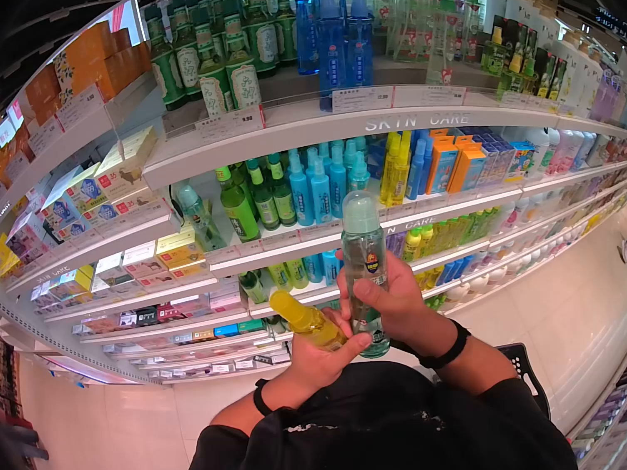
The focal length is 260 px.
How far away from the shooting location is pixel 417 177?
1.790ft

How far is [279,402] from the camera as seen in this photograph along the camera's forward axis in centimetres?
28.9

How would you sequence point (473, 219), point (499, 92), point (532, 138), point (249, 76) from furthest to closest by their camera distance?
point (473, 219), point (532, 138), point (499, 92), point (249, 76)

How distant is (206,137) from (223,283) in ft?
1.686

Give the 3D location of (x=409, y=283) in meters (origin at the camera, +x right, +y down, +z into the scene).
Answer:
(0.099, 0.051, 0.251)

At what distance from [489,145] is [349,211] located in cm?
50.8

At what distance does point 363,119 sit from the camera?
0.335m

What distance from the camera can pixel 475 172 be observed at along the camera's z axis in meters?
0.515

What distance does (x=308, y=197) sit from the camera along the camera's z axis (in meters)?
0.511

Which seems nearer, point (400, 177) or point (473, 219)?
point (400, 177)

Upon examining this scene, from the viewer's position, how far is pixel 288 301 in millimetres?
198

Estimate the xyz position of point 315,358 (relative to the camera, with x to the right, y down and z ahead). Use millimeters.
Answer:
(0, 140, 268)

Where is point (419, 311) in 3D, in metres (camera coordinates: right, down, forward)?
(0.107, 0.079, 0.240)

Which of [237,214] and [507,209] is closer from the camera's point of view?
[237,214]

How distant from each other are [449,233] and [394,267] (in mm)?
572

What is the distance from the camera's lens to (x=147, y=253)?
478 mm

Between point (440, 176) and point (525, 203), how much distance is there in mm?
506

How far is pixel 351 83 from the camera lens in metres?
0.318

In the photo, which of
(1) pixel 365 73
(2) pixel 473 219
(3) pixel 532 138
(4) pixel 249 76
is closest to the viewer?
(4) pixel 249 76

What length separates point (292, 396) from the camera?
0.930 feet

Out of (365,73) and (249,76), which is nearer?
(249,76)

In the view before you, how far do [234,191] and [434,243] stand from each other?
60.4cm

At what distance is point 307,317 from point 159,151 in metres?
0.349
